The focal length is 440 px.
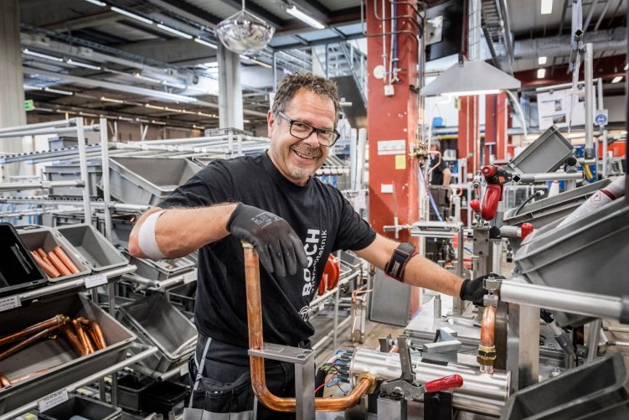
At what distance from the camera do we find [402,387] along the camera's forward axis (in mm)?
1017

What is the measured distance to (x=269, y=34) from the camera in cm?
457

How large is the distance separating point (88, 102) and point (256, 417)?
16.6 m

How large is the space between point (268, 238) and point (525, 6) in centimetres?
953

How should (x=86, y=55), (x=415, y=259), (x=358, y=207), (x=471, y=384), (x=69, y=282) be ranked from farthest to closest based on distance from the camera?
(x=86, y=55)
(x=358, y=207)
(x=69, y=282)
(x=415, y=259)
(x=471, y=384)

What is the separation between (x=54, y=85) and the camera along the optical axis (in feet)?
37.4

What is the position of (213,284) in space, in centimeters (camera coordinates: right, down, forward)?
(-35, 26, 149)

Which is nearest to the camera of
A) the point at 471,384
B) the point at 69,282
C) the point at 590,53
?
the point at 471,384

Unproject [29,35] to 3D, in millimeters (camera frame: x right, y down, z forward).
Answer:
(-4529, -2771, 6917)

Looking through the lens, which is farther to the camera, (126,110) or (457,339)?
(126,110)

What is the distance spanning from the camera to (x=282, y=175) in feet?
5.28

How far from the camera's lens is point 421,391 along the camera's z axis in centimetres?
100

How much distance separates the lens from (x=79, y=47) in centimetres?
755

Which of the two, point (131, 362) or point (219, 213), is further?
point (131, 362)

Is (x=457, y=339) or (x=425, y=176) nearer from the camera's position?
(x=457, y=339)

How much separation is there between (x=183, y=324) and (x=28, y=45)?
6470 millimetres

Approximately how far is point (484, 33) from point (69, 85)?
1114cm

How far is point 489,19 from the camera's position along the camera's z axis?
7277 millimetres

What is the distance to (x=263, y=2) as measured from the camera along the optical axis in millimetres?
6839

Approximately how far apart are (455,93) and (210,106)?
11.9m

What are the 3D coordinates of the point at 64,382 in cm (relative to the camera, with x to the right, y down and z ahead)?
(-122, 84, 211)

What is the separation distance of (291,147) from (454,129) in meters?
15.1

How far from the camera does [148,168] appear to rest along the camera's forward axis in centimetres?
343
